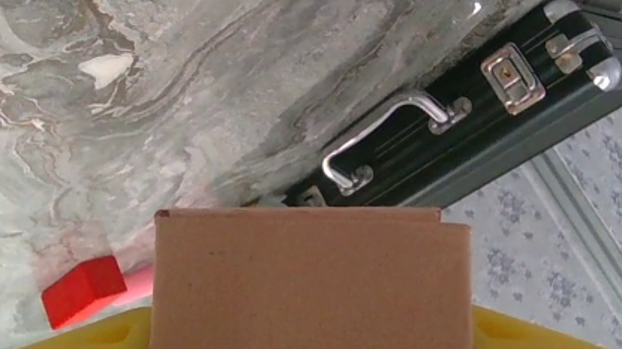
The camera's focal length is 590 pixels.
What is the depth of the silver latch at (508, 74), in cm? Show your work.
Real size ~ 4.0 cm
Endpoints: (494, 52), (530, 106)
Size in the image = sqrt((530 - 494)**2 + (106 - 52)**2) = 65 px
Distance from the camera = focal length * real size / size in the image = 590 * 4.0 / 65 = 36.3 cm
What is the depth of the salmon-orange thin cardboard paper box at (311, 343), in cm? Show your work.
Real size ~ 4.0 cm
Endpoints: (150, 343), (471, 343)
Size in the image = 471 - 150 = 321 px
Distance from the camera = focal length * real size / size in the image = 590 * 4.0 / 321 = 7.4 cm
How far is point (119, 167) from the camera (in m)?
0.291
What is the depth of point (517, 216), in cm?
84.5
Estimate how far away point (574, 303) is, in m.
0.806
